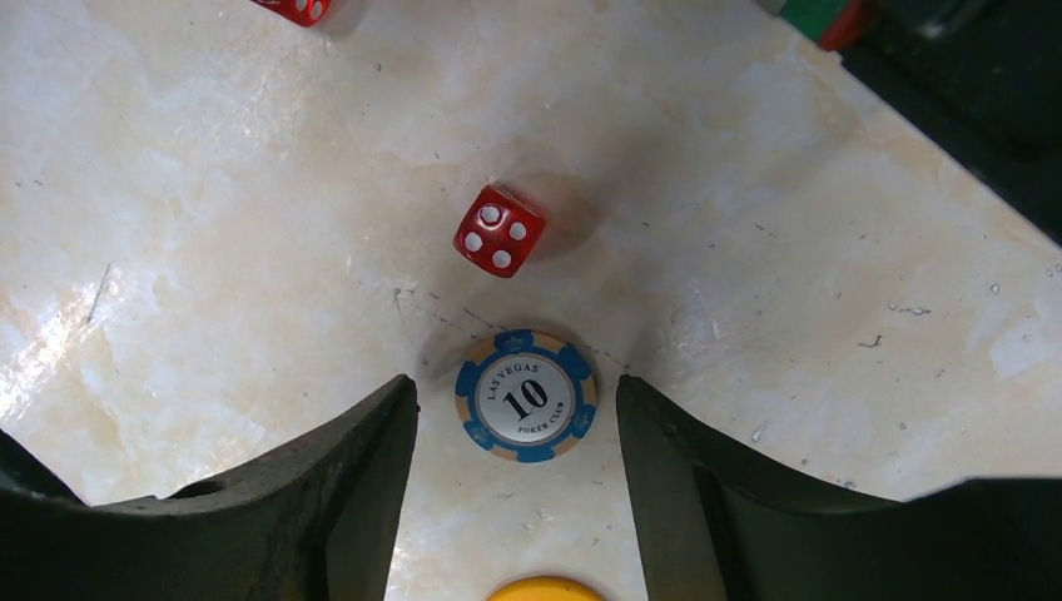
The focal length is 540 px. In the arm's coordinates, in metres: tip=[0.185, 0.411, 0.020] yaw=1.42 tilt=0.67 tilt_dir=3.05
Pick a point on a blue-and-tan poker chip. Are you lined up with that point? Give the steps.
Blue-and-tan poker chip: at (525, 393)
Where the gripper would land, going straight down: (517, 375)
Error right in the picture ≈ 0.003 m
Error up in the picture ≈ -0.006 m
Picture right, in the arm's axes = (cos(yaw), sin(yaw)) = (cos(1.42), sin(1.42)) = (0.150, 0.989)
Picture up, in the arm's axes = (-sin(yaw), cos(yaw)) = (-0.989, 0.150)
Move = error right × picture right + error up × picture up = 0.003 × (0.150, 0.989) + (-0.006) × (-0.989, 0.150) = (0.006, 0.002) m
Goal = tip + move = (0.185, 0.411) + (0.006, 0.002) = (0.191, 0.413) m
Length of the move = √(0.006² + 0.002²) = 0.006 m
Lined up (within 0.02 m)? 0.006 < 0.02, so yes
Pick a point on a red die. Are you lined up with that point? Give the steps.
Red die: at (502, 224)
Where the gripper would land, going straight down: (517, 375)
Error right in the picture ≈ -0.002 m
Error up in the picture ≈ 0.042 m
Picture right, in the arm's axes = (cos(yaw), sin(yaw)) = (cos(1.42), sin(1.42)) = (0.150, 0.989)
Picture up, in the arm's axes = (-sin(yaw), cos(yaw)) = (-0.989, 0.150)
Move = error right × picture right + error up × picture up = -0.002 × (0.150, 0.989) + 0.042 × (-0.989, 0.150) = (-0.042, 0.004) m
Goal = tip + move = (0.185, 0.411) + (-0.042, 0.004) = (0.143, 0.415) m
Length of the move = √((-0.042)² + 0.004²) = 0.042 m
Lined up (within 0.02 m)? 0.042 ≥ 0.02, so no
